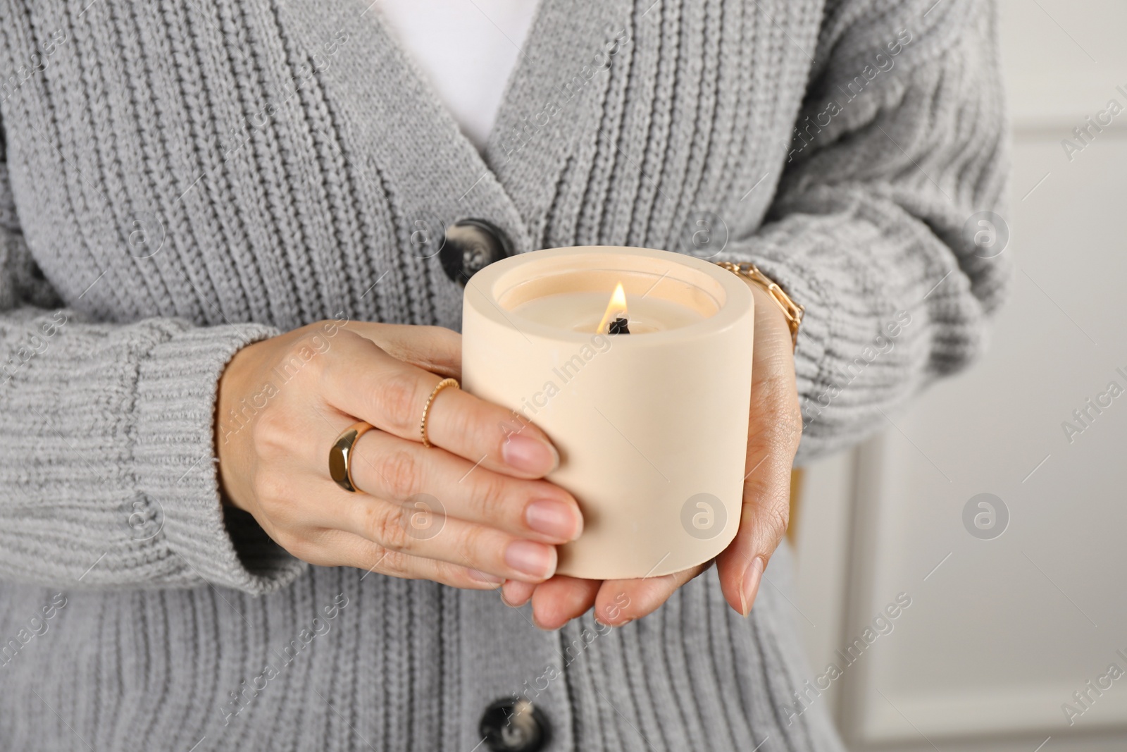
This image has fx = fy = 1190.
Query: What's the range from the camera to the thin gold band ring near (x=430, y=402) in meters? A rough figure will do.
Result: 0.36
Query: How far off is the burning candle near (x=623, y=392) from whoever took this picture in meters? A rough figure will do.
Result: 0.34
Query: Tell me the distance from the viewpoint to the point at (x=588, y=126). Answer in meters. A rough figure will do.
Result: 0.52
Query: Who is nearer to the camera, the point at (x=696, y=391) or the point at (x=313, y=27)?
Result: point at (x=696, y=391)
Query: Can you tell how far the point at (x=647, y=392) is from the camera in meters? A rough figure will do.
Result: 0.34
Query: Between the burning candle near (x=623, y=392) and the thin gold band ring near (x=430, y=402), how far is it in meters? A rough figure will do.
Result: 0.06
